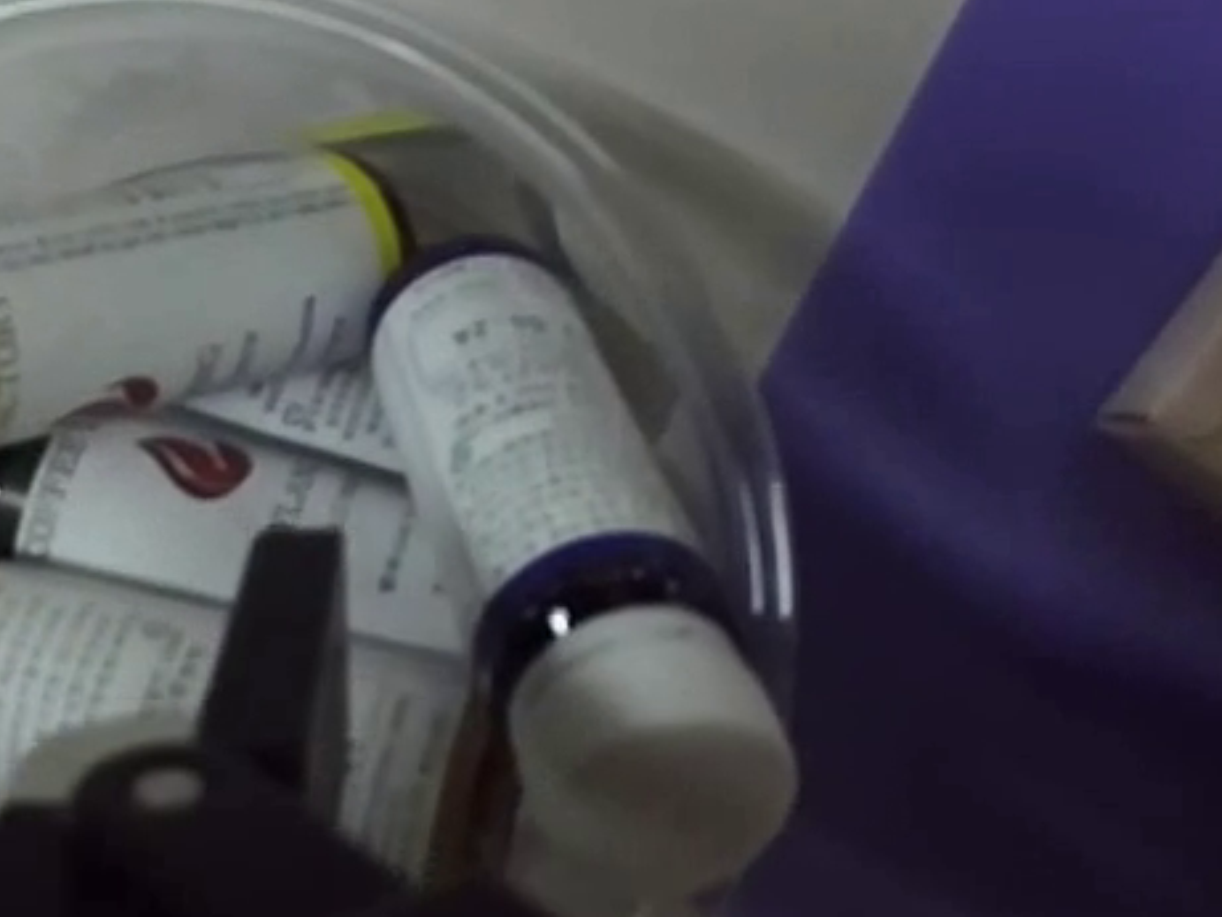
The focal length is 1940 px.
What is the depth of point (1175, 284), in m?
0.25
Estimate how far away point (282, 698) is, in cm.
12.9
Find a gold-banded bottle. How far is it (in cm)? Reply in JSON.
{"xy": [49, 671], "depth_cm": 18.8}
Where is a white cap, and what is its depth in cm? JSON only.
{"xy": [658, 751], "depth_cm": 15.9}
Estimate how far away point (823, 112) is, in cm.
24.9
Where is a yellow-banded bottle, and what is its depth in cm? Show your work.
Position in the image: (157, 279)
Opposite edges: (9, 210), (52, 428)
Apparent span = √((52 - 9)² + (428 - 210)²) = 222 px
Physical span ≈ 2.2 cm
Depth = focal length × physical span / apparent span = 1940 × 2.2 / 222 = 19.2 cm
